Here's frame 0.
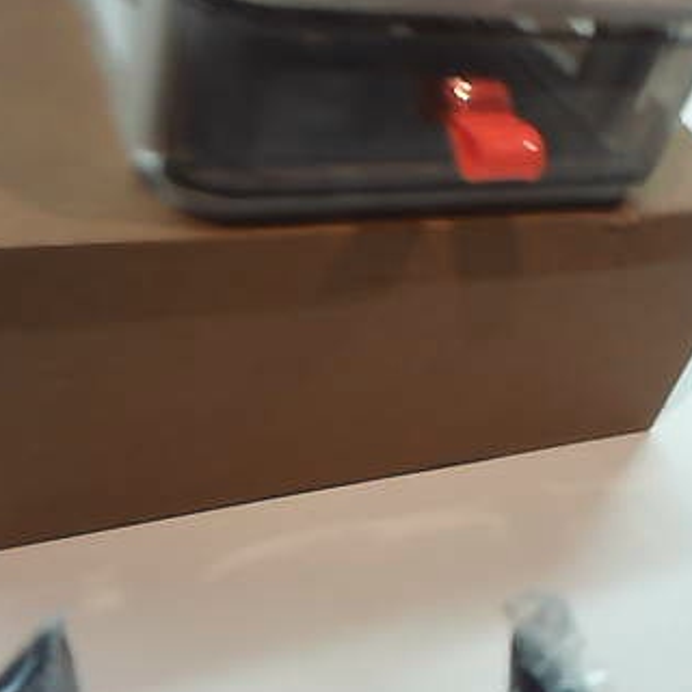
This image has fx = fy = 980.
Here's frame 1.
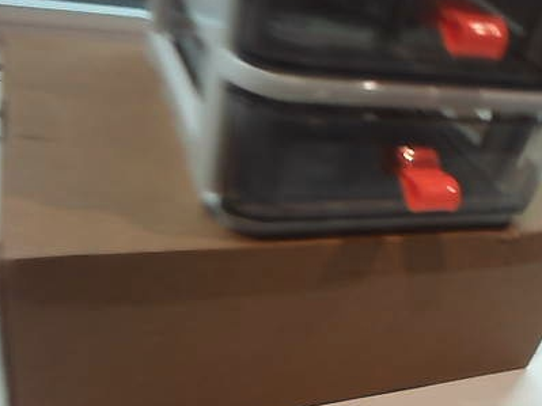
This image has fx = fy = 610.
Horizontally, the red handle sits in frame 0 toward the right.
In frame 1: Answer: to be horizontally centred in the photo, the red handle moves left.
